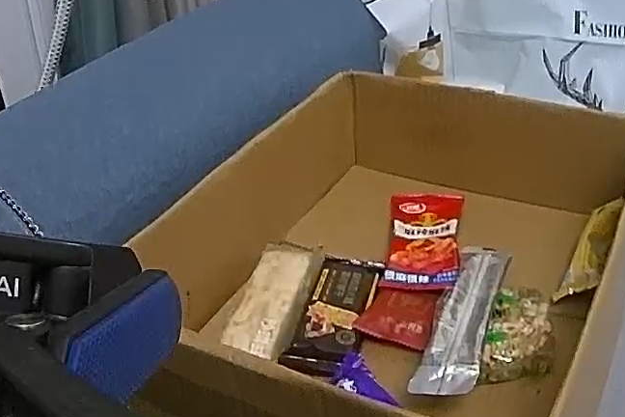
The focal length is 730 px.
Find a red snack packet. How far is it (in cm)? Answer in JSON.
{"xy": [423, 224], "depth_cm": 57.7}
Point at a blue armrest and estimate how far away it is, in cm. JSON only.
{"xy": [86, 158], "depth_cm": 47.3}
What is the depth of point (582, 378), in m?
0.339
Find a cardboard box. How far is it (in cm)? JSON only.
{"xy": [530, 167], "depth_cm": 60.4}
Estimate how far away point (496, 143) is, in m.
0.609
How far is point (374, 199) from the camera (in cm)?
63.4
